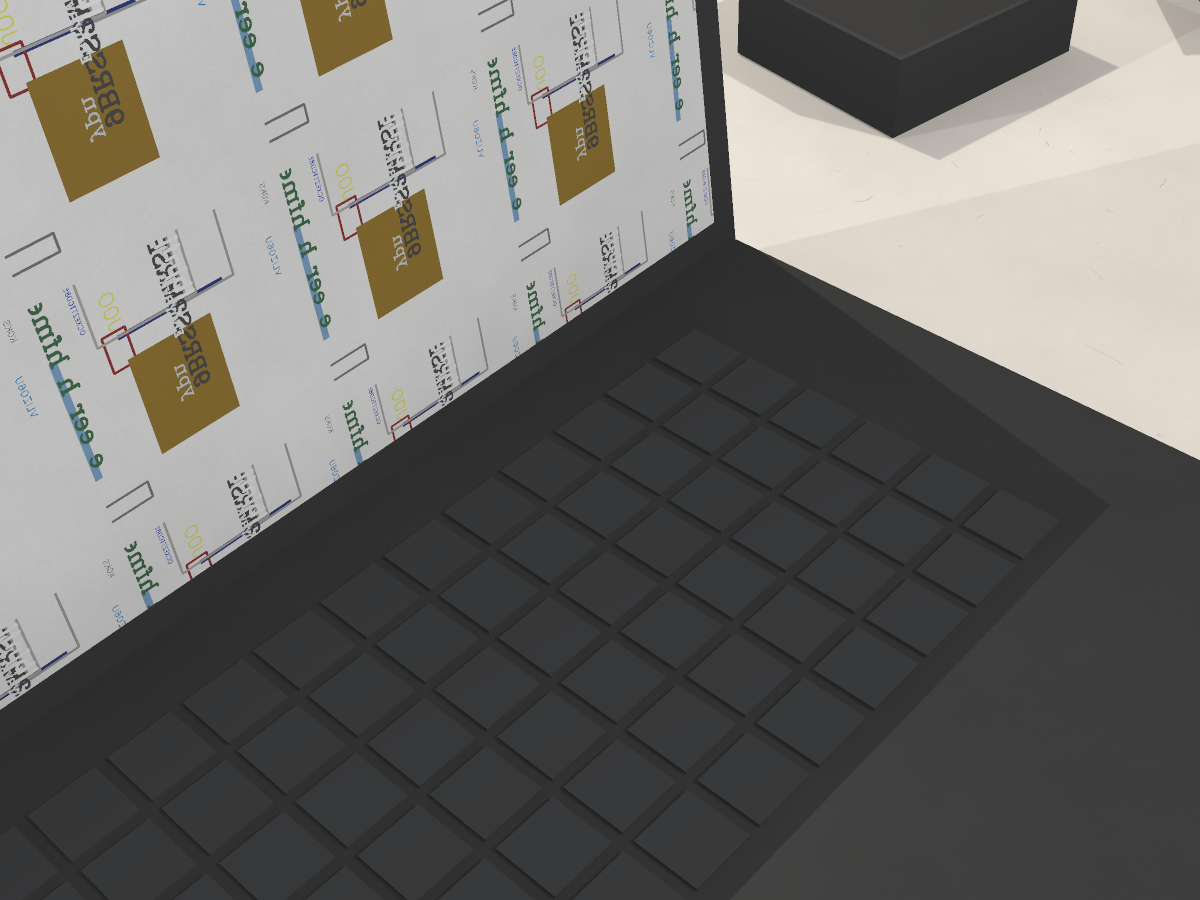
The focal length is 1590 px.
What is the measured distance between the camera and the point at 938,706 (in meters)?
0.33

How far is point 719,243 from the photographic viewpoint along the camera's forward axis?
457 mm

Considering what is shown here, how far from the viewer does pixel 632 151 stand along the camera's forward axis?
1.357ft

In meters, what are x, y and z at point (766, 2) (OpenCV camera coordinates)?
(0.056, -0.151, 0.537)

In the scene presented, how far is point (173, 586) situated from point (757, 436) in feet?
0.47

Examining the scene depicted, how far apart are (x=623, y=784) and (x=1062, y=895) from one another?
8.6 cm

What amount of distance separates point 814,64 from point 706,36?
4.78 inches

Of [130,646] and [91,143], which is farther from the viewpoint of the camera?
[130,646]

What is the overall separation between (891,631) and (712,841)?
6.7cm

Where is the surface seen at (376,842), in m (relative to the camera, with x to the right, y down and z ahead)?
(-0.044, 0.077, 0.311)

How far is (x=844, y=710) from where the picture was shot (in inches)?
13.03

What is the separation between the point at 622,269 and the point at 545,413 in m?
0.05

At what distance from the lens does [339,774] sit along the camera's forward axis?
324mm

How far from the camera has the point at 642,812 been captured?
314 millimetres

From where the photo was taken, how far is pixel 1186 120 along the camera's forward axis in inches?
20.44

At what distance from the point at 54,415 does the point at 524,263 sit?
129mm

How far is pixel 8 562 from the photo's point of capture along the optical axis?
1.045 feet

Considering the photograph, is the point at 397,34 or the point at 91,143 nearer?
the point at 91,143

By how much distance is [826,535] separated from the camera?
0.37 meters

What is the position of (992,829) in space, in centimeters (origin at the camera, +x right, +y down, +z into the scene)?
(7.6, 7.4, 31.0)

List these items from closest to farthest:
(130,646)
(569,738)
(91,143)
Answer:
(91,143)
(569,738)
(130,646)

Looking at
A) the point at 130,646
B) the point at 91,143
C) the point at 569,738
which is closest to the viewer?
the point at 91,143

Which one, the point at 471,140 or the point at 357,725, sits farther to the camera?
the point at 471,140
